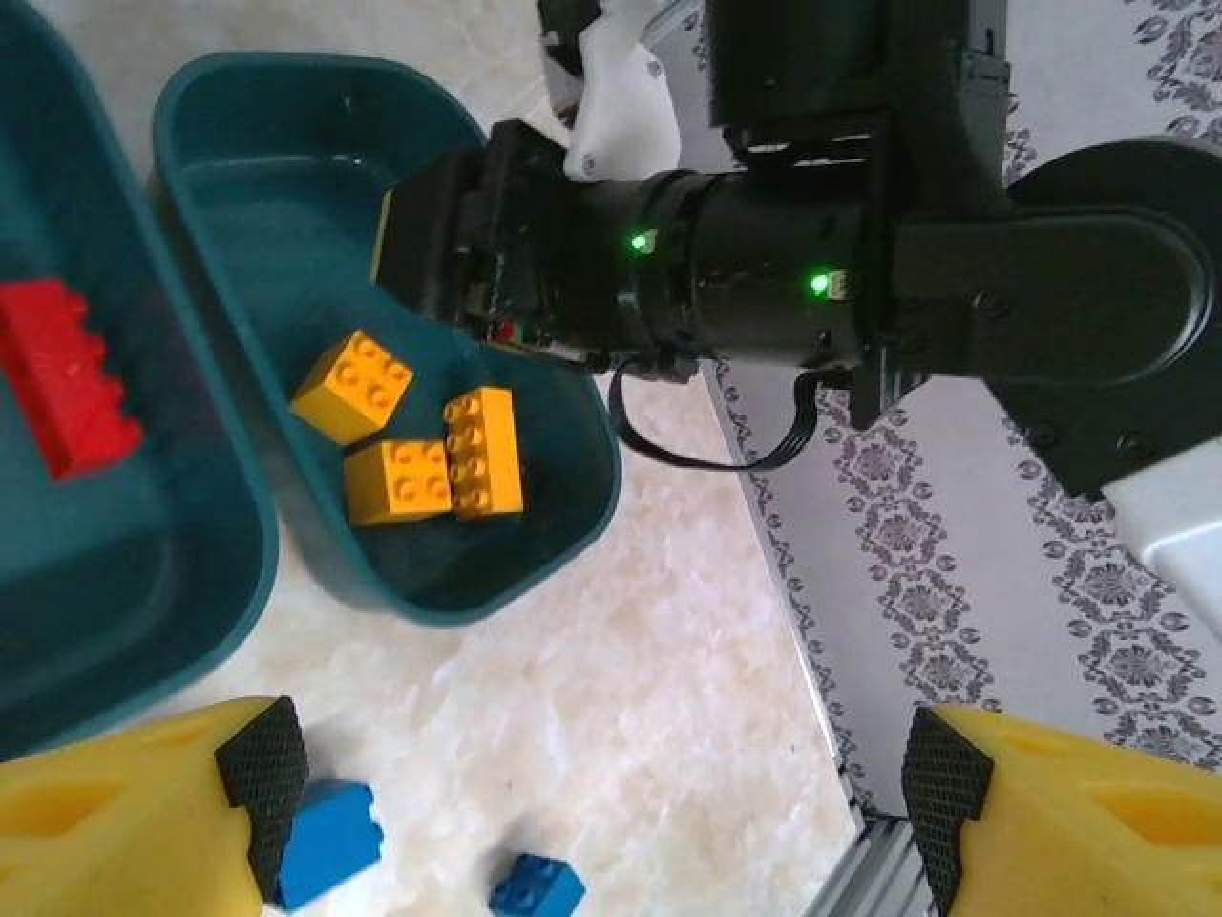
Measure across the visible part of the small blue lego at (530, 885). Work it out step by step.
Actual size ≈ 4.1 cm
Edges: (497, 885), (583, 885)
Size in pixels = 583 − 497 = 86 px
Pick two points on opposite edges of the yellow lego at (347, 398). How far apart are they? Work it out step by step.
Actual size ≈ 4.8 cm
Edges: (323, 433), (382, 349)
Size in pixels = √((382 − 323)² + (433 − 349)²) = 103 px
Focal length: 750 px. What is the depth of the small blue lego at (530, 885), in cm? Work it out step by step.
Distance from the camera = focal length × actual size ÷ size in pixels = 750 × 4.1 ÷ 86 = 35.8 cm
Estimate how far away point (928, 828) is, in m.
0.088
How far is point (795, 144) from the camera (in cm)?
19.5
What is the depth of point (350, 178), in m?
0.387
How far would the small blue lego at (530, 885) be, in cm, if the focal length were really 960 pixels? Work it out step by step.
Distance from the camera = focal length × actual size ÷ size in pixels = 960 × 4.1 ÷ 86 = 45.8 cm
